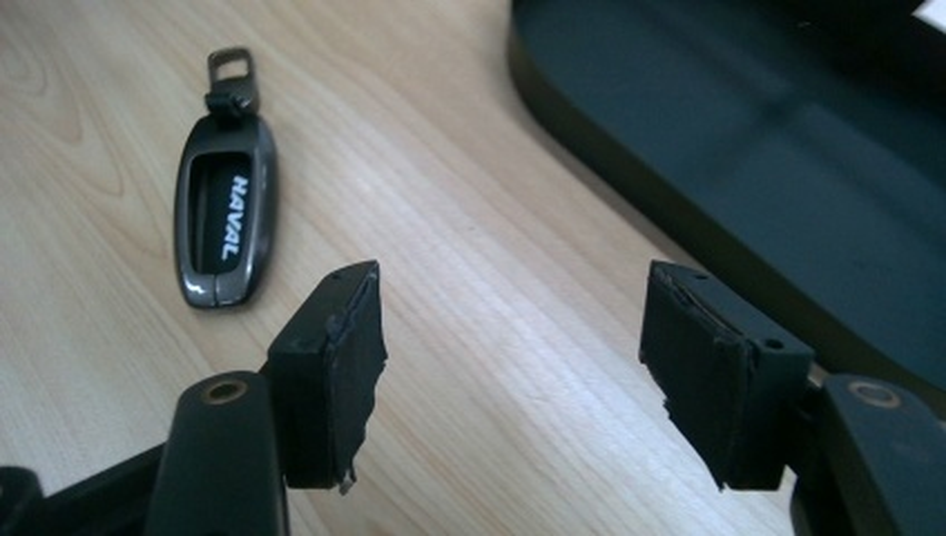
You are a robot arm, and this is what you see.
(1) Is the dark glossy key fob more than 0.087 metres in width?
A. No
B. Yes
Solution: A.
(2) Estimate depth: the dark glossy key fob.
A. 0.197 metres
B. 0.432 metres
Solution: A.
